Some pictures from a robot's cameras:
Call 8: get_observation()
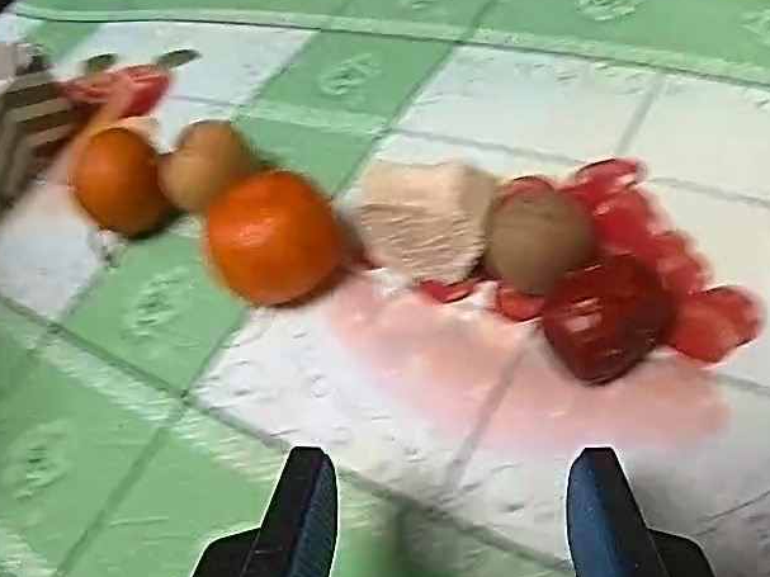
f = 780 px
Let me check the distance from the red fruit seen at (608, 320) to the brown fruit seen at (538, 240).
24 mm

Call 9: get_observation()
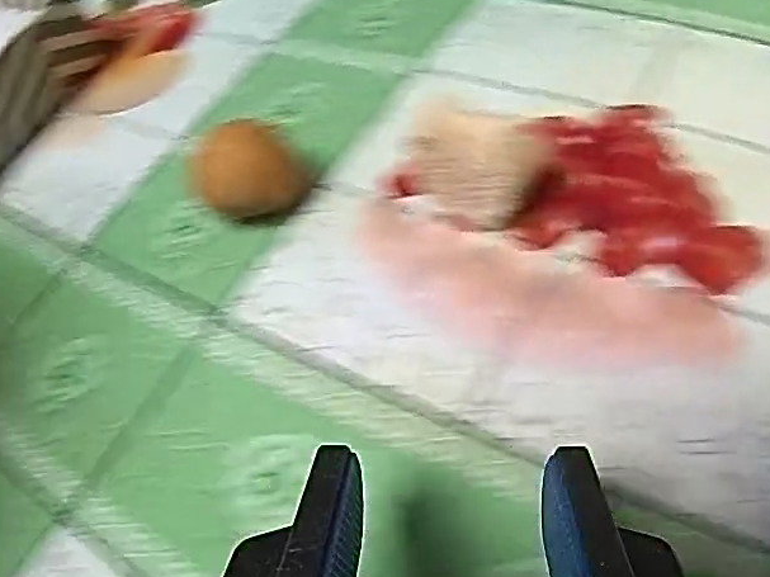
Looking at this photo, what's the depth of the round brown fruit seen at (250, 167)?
187 mm

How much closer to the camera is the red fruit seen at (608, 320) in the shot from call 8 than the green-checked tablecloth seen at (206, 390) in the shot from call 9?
26 mm

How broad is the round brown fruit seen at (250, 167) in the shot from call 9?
30 mm

